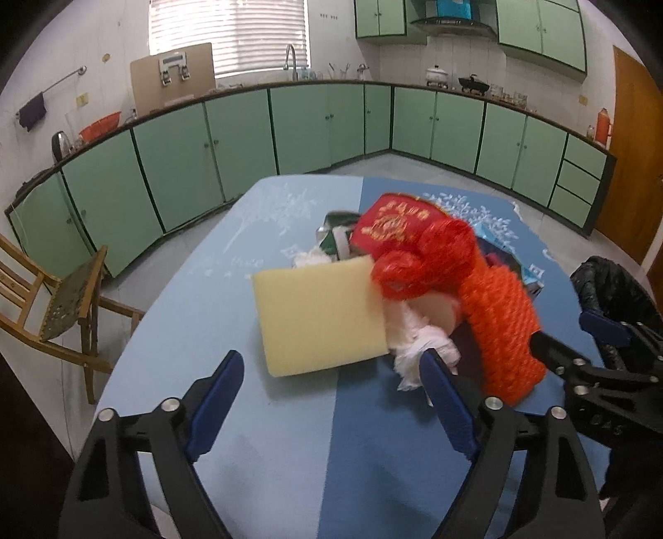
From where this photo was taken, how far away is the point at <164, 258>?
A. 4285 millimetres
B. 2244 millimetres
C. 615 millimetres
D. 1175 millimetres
D
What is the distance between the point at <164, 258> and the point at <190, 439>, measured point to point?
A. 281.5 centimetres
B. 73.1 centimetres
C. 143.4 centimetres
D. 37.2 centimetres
C
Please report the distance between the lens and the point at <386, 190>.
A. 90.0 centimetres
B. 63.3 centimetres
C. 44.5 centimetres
C
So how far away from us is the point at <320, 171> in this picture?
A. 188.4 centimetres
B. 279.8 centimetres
A
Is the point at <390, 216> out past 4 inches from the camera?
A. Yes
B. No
A
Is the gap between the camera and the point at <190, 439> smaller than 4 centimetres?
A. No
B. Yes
A
